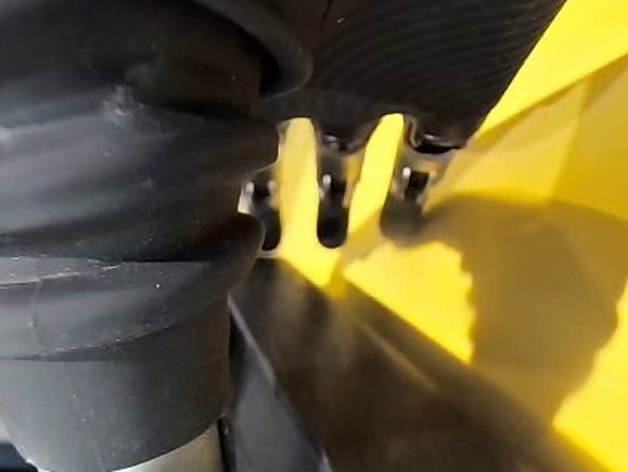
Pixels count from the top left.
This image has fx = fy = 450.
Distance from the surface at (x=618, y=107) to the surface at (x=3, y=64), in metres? 0.142
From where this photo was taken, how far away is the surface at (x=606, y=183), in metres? 0.133
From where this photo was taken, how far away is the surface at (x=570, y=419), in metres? 0.128
